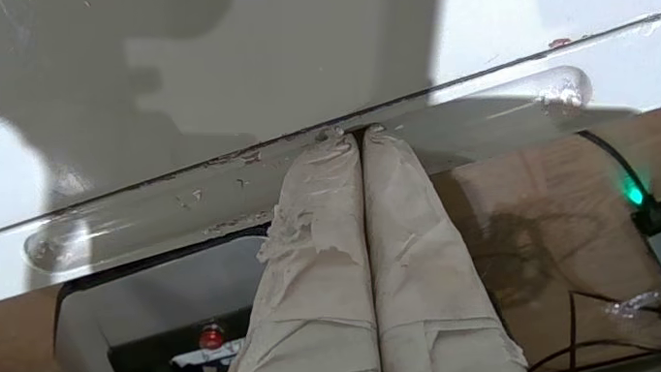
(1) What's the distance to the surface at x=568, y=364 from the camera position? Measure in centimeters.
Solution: 105.2 cm
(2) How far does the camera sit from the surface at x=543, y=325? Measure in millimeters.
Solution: 1008 mm
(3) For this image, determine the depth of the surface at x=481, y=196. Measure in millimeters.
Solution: 855 mm
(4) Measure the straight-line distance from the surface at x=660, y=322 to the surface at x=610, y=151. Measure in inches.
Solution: 14.3 in
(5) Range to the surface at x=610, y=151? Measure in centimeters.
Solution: 80.7 cm
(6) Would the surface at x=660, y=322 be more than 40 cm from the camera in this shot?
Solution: yes
